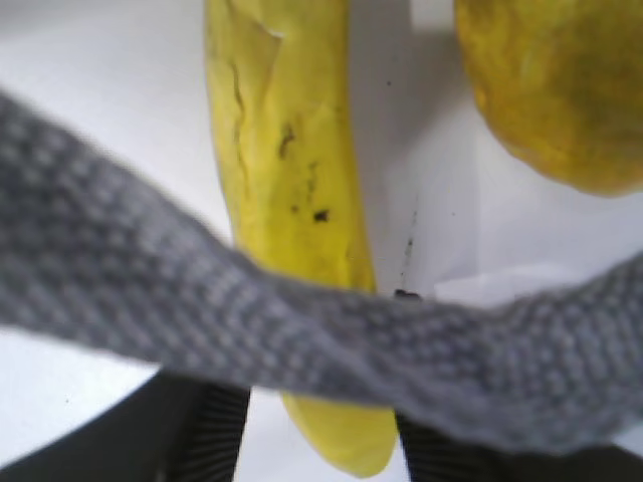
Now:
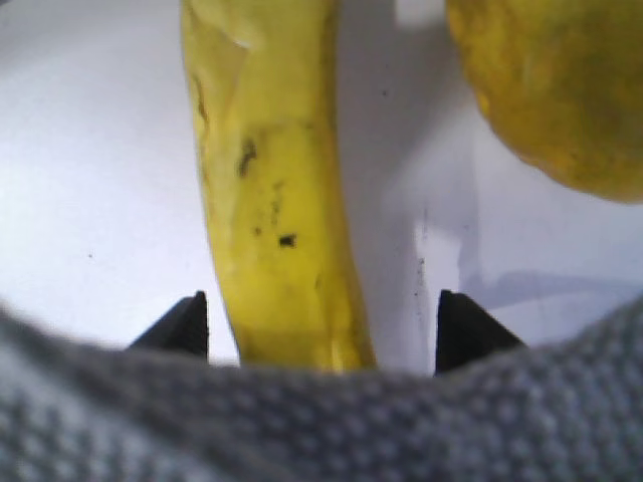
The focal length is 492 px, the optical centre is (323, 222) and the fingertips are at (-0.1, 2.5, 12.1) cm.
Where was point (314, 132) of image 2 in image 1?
[342, 116]
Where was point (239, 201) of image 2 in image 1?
[278, 181]
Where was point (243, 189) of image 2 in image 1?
[282, 170]
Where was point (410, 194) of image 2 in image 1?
[410, 180]
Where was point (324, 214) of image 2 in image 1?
[352, 193]
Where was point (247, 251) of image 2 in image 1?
[285, 228]
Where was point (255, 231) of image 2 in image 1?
[292, 209]
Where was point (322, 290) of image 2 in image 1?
[351, 259]
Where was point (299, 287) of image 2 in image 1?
[331, 258]
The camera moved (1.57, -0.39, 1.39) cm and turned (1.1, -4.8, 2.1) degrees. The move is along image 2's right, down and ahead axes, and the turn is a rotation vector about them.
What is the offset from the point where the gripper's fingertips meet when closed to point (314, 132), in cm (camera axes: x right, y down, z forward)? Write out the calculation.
In image 1: (342, 116)
Lens distortion: small
Corrected for the turn = (342, 116) rotated by (-1.1, 4.8, -2.1) degrees = (380, 124)
Parallax in x = 380 - 314 = 66 px
Pixels from centre = 380 - 323 = 57 px
Depth = (focal length * move right - pixels from centre * move ahead) / parallax = (492 * 1.57 - 57 * 1.39) / 66 = (772.44 - 79.23) / 66 = 693.21 / 66 = 10.5 cm
Right of the camera = (x - centre x) * depth / focal length = (314 - 323) * 10.5 / 492 = -0.2 cm
Down from the camera = (y - centre y) * depth / focal length = (132 - 222) * 10.5 / 492 = -1.9 cm
From the fingertips = (right, down, depth) - fingertips = (-0.2, -1.9, 10.5) - (-0.1, 2.5, 12.1) = (-0.1, -4.4, -1.6) cm
Between the fingers? no
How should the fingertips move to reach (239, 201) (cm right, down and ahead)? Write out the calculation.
In image 1: (278, 181)
Lens distortion: small
Corrected for the turn = (278, 181) rotated by (-1.1, 4.8, -2.1) degrees = (318, 192)
Parallax in x = 318 - 239 = 79 px
Pixels from centre = 318 - 323 = -5 px
Depth = (focal length * move right - pixels from centre * move ahead) / parallax = (492 * 1.57 - (-5) * 1.39) / 79 = (772.44 - (-6.95)) / 79 = 779.39 / 79 = 9.9 cm
Right of the camera = (x - centre x) * depth / focal length = (239 - 323) * 9.9 / 492 = -1.7 cm
Down from the camera = (y - centre y) * depth / focal length = (201 - 222) * 9.9 / 492 = -0.4 cm
From the fingertips = (right, down, depth) - fingertips = (-1.7, -0.4, 9.9) - (-0.1, 2.5, 12.1) = (-1.6, -2.9, -2.2) cm
Between the fingers? no
